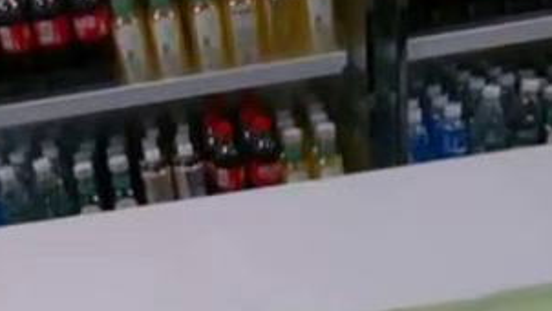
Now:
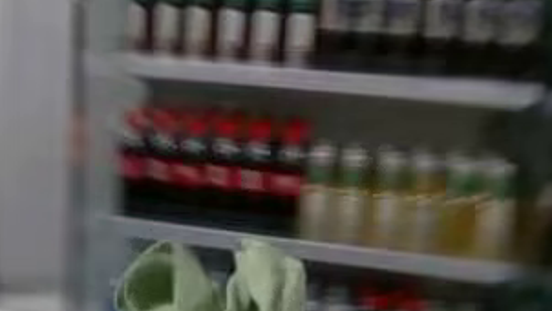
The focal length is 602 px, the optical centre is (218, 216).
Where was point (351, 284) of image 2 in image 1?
[190, 119]
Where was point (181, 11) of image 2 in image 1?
out of view
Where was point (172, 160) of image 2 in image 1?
out of view
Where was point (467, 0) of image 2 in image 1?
out of view
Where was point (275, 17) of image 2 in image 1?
out of view
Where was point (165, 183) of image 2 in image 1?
out of view
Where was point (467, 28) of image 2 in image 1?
out of view
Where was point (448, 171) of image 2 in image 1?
out of view
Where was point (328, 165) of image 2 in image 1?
out of view
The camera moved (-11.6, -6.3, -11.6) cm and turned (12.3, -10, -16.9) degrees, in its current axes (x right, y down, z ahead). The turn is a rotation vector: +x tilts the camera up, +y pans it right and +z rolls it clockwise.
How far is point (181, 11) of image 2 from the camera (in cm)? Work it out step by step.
Match in image 1: out of view, so can't triangulate
Depth: about 131.0 cm
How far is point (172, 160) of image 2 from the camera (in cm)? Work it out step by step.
Match in image 1: out of view, so can't triangulate
Depth: about 134.7 cm
